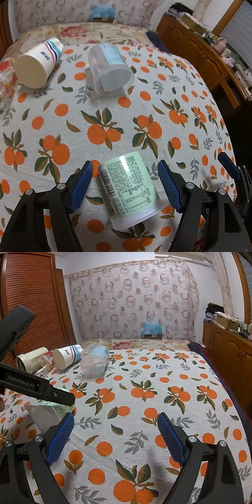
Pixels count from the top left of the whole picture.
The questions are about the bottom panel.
The distance between the lens and the spot at (x=158, y=439) is 13.7 centimeters.
Of the spot at (x=51, y=335) and the spot at (x=103, y=461), the one in front from the camera's view is the spot at (x=103, y=461).
Looking through the camera, the cup near (x=48, y=413) is about 12.5 centimeters away.
Relative to the camera, the spot at (x=186, y=391) sits at a depth of 20.7 centimeters.
In camera coordinates, the spot at (x=57, y=442) has a depth of 6.8 centimeters.
In this photo, of the spot at (x=124, y=349) and the spot at (x=127, y=354), the more distant one is the spot at (x=124, y=349).
